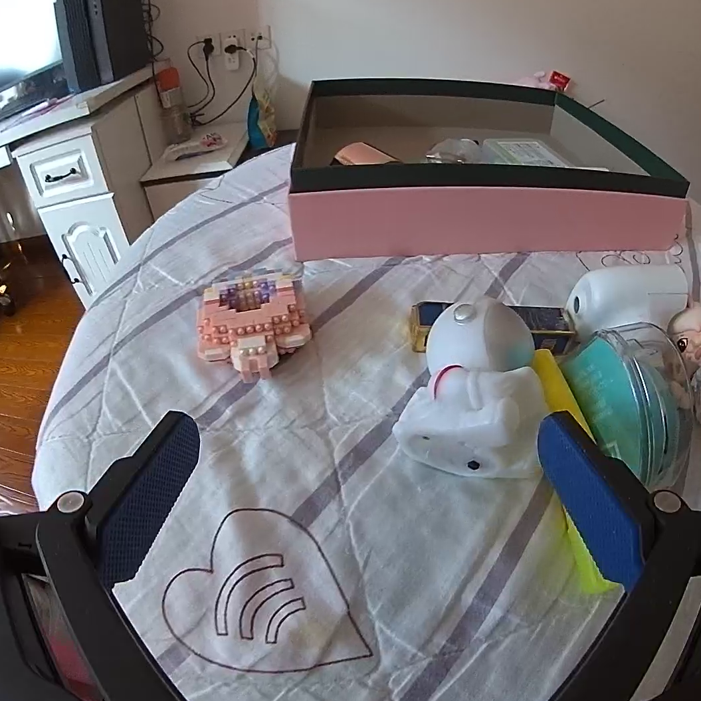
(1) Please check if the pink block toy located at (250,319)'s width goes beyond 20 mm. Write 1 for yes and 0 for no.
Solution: 1
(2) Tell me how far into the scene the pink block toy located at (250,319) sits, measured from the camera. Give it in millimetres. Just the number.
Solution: 172
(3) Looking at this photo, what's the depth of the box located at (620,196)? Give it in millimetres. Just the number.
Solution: 225
